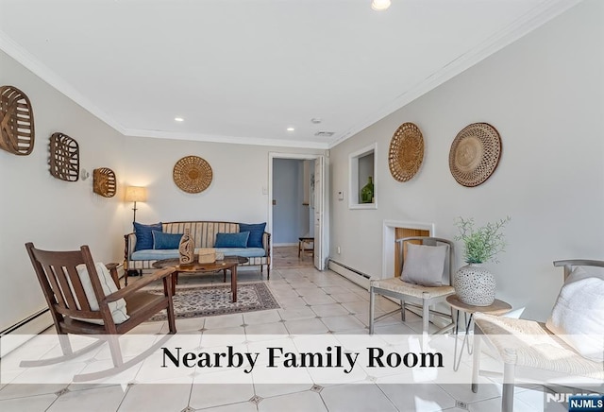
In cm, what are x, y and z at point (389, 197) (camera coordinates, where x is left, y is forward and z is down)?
(-107, 341, -10)

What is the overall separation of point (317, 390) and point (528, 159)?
6.65 ft

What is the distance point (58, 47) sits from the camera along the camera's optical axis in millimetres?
2221

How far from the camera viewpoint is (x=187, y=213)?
190 inches

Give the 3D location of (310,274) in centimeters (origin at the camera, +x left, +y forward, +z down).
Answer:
(-14, 472, 116)

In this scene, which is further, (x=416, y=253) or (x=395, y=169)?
(x=395, y=169)

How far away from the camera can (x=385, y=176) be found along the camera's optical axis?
348 cm

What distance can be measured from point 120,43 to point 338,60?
1.71m

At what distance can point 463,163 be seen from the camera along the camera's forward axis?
7.59ft

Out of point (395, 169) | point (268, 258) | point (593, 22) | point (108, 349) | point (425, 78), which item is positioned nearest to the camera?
point (593, 22)

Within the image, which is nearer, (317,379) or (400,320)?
(317,379)

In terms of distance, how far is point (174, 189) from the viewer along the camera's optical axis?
4762 millimetres

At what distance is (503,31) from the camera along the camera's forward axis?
195 cm

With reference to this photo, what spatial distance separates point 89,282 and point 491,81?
3151 mm

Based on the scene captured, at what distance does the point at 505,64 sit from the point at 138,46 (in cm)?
276

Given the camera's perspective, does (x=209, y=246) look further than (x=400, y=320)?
Yes

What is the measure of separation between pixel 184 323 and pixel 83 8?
101 inches

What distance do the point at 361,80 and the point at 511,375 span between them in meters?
2.50

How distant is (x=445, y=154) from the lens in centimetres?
254

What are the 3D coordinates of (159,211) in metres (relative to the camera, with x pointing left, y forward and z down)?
(2.41, 4.70, 0.09)

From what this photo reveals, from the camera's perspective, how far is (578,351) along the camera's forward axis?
49.8 inches

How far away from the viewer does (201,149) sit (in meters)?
4.87

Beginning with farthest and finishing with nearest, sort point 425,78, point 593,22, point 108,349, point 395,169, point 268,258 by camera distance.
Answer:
point 268,258
point 395,169
point 425,78
point 108,349
point 593,22
